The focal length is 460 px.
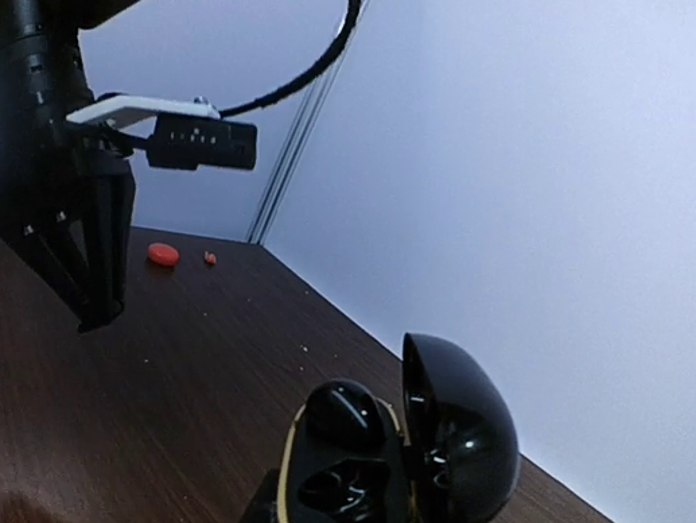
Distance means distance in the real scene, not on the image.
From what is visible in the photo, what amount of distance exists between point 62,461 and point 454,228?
62.1 centimetres

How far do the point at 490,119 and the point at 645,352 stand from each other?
0.427 meters

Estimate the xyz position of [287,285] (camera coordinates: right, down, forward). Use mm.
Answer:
(-108, 42, 811)

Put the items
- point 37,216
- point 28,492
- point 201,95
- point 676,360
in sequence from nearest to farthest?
point 37,216
point 28,492
point 676,360
point 201,95

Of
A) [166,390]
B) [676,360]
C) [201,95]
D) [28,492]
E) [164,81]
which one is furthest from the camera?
[201,95]

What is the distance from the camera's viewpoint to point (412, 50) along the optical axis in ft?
2.618

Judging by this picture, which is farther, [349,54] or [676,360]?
[349,54]

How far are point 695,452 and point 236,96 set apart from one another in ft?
3.122

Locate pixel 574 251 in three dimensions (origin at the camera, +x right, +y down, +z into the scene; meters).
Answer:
(0.321, -0.013, 0.595)

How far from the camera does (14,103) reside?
174 mm

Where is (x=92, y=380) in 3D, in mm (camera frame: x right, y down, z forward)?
(-228, 109, 357)

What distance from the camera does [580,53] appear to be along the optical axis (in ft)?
1.963

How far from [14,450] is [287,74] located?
81.3 centimetres

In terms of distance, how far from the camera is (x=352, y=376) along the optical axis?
59.8 cm

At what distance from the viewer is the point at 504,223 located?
66.6cm

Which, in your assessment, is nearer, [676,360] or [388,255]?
[676,360]

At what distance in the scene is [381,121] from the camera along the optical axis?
2.717ft

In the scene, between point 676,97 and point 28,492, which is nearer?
point 28,492

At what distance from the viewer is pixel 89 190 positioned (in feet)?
0.619

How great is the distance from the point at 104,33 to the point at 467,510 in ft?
2.497

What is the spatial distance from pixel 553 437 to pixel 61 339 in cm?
63.1

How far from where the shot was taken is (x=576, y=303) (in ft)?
1.917

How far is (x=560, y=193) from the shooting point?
613mm
